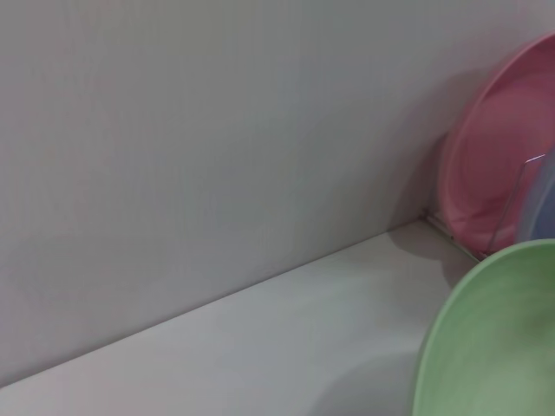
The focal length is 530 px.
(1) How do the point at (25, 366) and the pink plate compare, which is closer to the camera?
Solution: point at (25, 366)
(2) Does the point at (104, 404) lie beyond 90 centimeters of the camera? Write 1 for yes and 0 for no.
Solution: 0
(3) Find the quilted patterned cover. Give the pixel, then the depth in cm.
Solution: Not in view
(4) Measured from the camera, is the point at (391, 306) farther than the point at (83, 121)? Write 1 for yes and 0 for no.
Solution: 1
